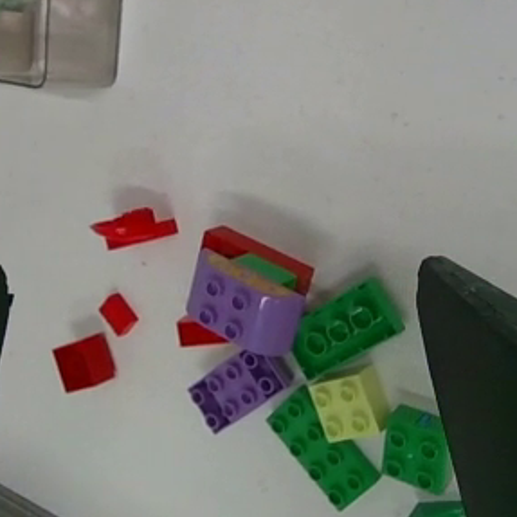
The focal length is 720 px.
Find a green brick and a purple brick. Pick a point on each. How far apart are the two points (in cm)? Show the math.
Green brick: at (418, 462), depth: about 34.5 cm
Purple brick: at (235, 303), depth: about 34.9 cm
Offset across the image: about 11.8 cm
Depth offset = 34.9 - 34.5 = 0.4 cm
Total distance = sqrt(offset across the image^2 + depth offset^2) = sqrt(11.8^2 + 0.4^2) = 11.8 cm
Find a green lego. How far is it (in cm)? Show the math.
Position in the image: (337, 467)
Edge pixels: (284, 402), (360, 494)
Apparent size = sqrt((360 - 284)^2 + (494 - 402)^2) = 119 px
True size: about 6.1 cm
Distance from the camera = focal length * true size / apparent size = 720 * 6.1 / 119 = 36.9 cm
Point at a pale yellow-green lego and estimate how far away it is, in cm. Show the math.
Position in the image: (350, 402)
Edge pixels: (320, 417), (385, 396)
Apparent size = sqrt((385 - 320)^2 + (417 - 396)^2) = 68 px
True size: about 3.6 cm
Distance from the camera = focal length * true size / apparent size = 720 * 3.6 / 68 = 38.1 cm
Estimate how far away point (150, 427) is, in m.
0.47
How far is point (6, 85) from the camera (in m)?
0.51
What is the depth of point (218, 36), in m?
0.41
